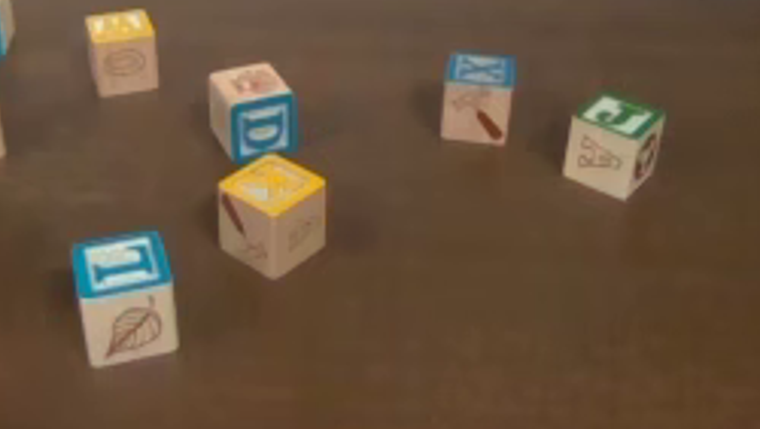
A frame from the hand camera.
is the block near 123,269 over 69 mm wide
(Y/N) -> N
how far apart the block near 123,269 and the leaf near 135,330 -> 21 mm
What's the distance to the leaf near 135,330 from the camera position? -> 331 mm
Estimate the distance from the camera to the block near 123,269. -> 329 mm
